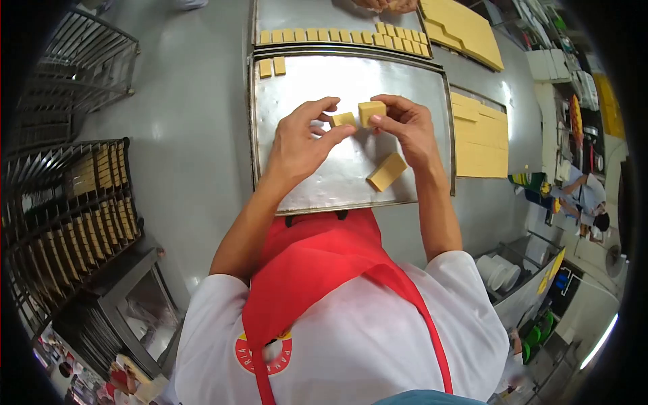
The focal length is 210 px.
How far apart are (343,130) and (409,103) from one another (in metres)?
0.117

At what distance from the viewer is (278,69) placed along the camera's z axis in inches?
12.48

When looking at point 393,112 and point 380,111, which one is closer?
point 380,111

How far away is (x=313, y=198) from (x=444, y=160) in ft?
1.055

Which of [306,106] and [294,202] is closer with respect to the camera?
[306,106]

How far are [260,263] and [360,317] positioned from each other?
6.78 inches

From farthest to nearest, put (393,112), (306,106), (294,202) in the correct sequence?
1. (294,202)
2. (393,112)
3. (306,106)

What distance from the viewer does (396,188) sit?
413 millimetres

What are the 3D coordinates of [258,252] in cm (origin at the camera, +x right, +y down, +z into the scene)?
(-8.9, 6.6, 30.6)

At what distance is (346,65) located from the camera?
1.106 feet

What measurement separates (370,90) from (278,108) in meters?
0.182

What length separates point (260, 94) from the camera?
0.335m

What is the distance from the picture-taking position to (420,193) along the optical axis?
1.118ft

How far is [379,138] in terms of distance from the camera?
1.237ft

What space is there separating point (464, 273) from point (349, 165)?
29.2 centimetres

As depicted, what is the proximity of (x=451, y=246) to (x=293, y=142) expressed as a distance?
334mm

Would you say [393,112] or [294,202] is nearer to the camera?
[393,112]

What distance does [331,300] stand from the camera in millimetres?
232

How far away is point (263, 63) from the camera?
0.307 metres

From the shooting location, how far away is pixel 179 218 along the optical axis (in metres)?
1.257

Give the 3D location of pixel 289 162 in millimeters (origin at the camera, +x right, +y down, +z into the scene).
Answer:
(-36, -60, 262)

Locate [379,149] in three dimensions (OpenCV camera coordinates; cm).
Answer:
(12.2, -11.7, 38.4)

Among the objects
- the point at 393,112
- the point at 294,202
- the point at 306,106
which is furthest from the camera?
the point at 294,202
